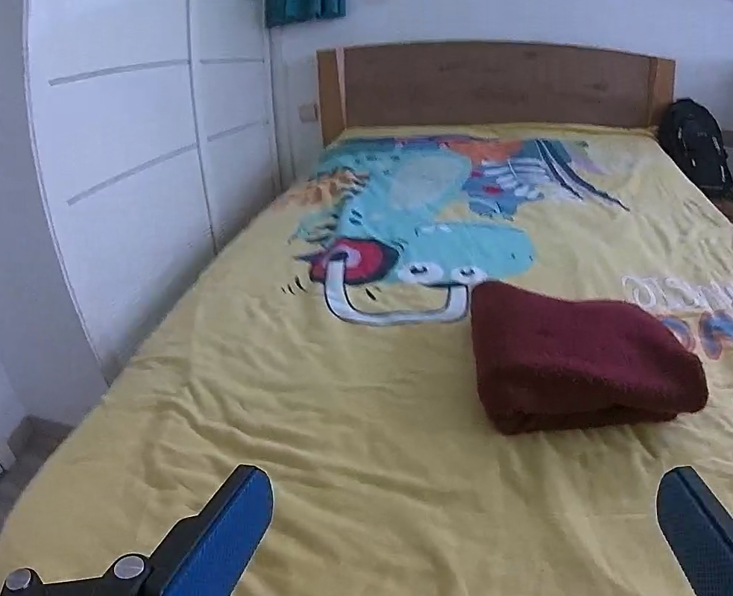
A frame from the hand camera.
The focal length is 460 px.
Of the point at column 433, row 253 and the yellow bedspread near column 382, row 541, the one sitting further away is the point at column 433, row 253.
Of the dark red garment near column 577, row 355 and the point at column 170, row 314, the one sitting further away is the point at column 170, row 314.
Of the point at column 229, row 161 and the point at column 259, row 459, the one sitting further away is the point at column 229, row 161.
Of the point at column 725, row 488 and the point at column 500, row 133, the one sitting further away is the point at column 500, row 133.
